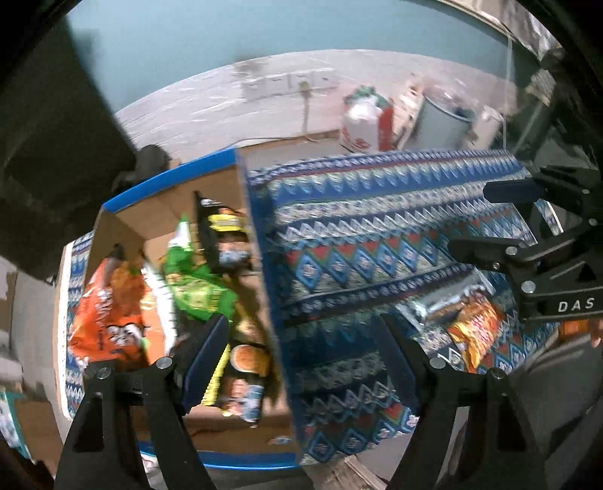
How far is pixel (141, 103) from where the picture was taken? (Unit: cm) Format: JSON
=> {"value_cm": 56.1}
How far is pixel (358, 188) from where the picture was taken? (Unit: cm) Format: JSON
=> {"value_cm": 33.7}
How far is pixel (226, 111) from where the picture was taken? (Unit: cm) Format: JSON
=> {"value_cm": 72.3}
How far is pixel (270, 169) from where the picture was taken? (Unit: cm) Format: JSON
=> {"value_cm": 34.4}
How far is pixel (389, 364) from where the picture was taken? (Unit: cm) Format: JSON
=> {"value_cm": 8.7}
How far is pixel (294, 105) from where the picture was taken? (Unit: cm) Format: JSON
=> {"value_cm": 76.1}
